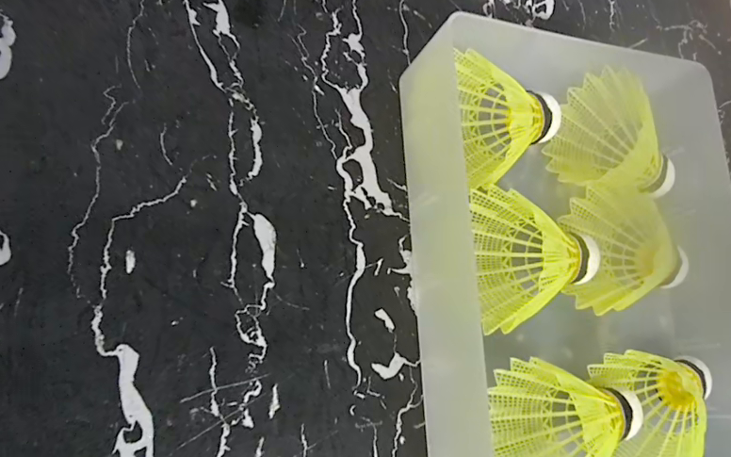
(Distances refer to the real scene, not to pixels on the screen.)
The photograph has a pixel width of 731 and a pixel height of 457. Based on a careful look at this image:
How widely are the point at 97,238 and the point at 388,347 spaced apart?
0.128m

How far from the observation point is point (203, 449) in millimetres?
257

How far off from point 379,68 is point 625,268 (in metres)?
0.158

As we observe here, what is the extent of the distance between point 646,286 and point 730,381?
0.250ft

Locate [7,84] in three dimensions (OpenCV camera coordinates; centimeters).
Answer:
(-13.6, -5.2, 26.5)

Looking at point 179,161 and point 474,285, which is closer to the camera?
point 474,285

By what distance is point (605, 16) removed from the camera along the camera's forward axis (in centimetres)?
39.8

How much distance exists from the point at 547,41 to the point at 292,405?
19.6 centimetres

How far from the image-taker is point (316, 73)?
1.028 ft

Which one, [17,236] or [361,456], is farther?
[361,456]

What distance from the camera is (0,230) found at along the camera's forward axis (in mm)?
252

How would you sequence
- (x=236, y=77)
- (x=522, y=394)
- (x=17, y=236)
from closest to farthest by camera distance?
(x=17, y=236)
(x=522, y=394)
(x=236, y=77)

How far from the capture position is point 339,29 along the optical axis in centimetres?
32.4

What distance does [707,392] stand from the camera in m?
0.321

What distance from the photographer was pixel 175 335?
26.3cm

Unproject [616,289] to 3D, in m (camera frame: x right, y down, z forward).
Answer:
(0.127, 0.029, 0.305)

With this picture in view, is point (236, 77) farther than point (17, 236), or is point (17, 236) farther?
point (236, 77)

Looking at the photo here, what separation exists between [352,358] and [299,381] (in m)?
0.026

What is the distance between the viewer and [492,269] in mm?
281

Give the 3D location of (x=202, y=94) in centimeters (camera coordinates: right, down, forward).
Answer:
(-7.0, -5.5, 29.1)

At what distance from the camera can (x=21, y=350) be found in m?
0.245

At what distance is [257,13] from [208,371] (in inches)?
6.17

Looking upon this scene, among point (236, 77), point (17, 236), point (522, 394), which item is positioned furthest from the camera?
point (236, 77)
